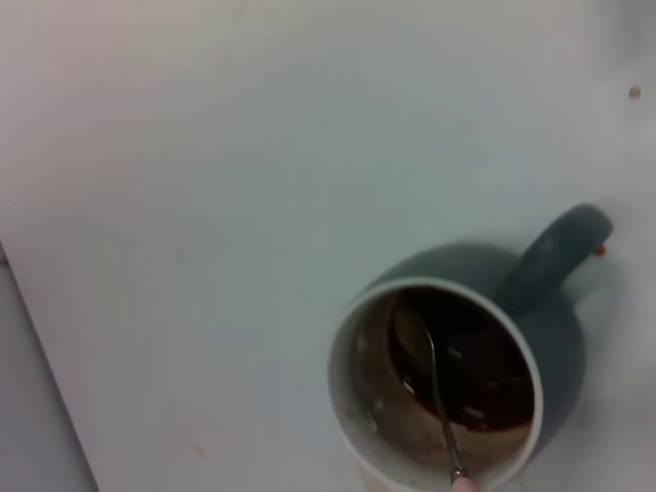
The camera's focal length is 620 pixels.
1. With the photo rotated by one half turn, is the cup at 391,433 to the right or left of the handle at 581,230?
a) left
b) right
b
2. Suppose the cup at 391,433 and the handle at 581,230 switched positions. On which side of the cup at 391,433 would the handle at 581,230 then be, right or left?
a) left
b) right
a
